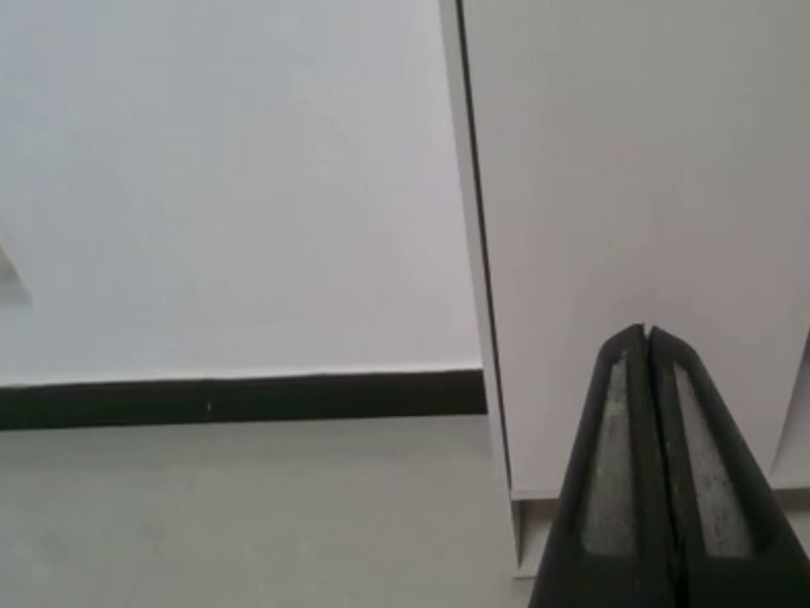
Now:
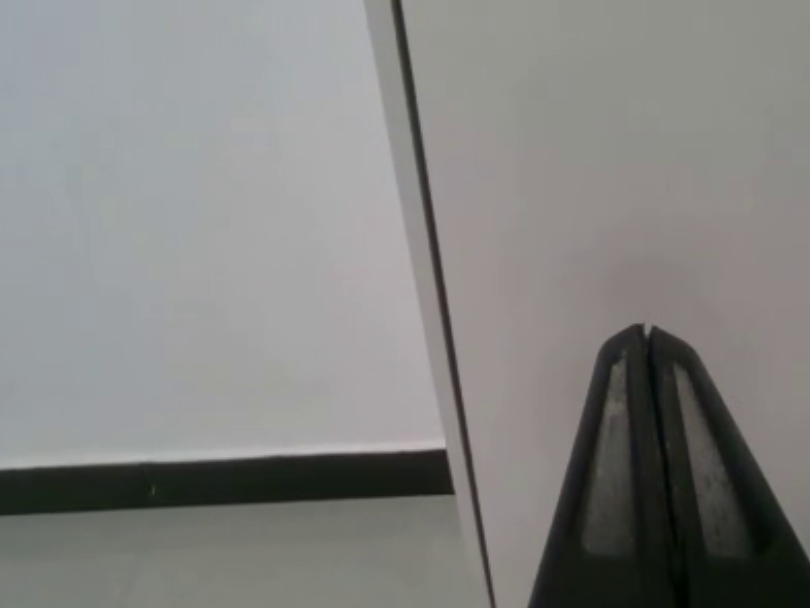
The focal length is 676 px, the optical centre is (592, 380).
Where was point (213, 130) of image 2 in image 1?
[284, 79]
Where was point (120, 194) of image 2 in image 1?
[205, 134]
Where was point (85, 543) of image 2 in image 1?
[153, 450]
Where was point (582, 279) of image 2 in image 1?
[588, 158]
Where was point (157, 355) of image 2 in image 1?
[224, 279]
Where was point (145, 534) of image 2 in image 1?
[204, 444]
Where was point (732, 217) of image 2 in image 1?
[696, 111]
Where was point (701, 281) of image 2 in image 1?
[675, 163]
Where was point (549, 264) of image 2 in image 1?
[564, 146]
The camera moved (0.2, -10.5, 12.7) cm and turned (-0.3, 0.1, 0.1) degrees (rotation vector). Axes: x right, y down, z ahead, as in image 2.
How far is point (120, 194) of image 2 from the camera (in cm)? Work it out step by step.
In image 1: (205, 134)
Lens distortion: small
Without the rotation = (205, 134) rotated by (0.3, -0.1, -0.1) degrees = (202, 130)
Disparity in x = 202 - 120 = 82 px
Pixels from centre = 202 - 592 = -390 px
Depth = (focal length · move right - pixels from centre · move ahead) / disparity = (676 · 0.2 - (-390) · 12.7) / 82 = (135.2 - (-4953)) / 82 = 5088.2 / 82 = 62.1 cm
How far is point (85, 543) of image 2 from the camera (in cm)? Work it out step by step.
In image 1: (153, 450)
Lens distortion: small
Without the rotation = (153, 450) rotated by (0.3, -0.1, -0.1) degrees = (152, 447)
Disparity in y = 447 - 543 = -96 px
Pixels from centre = 447 - 380 = 67 px
Depth = (focal length · move down - pixels from centre · move ahead) / disparity = (676 · (-10.5) - 67 · 12.7) / (-96) = (-7098 - 850.9) / (-96) = -7948.9 / (-96) = 82.8 cm
